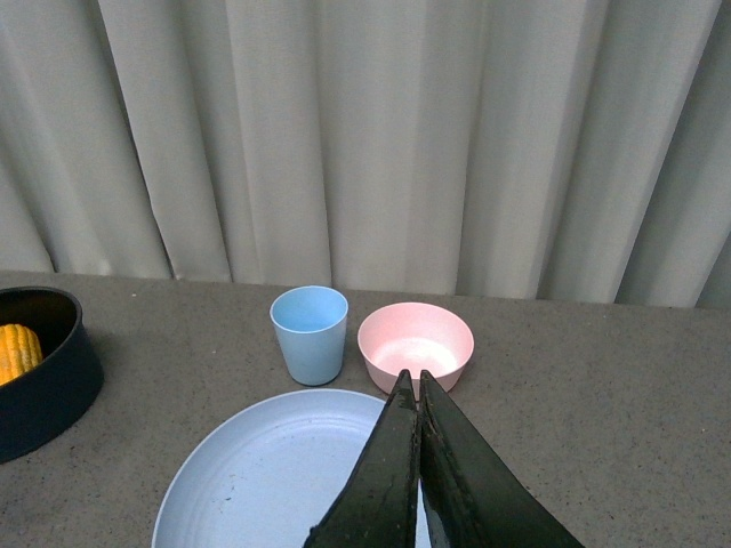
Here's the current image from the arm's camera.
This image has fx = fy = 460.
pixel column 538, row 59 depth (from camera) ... 46.6 centimetres
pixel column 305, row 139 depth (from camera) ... 51.5 centimetres
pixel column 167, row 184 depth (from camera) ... 55.1 centimetres
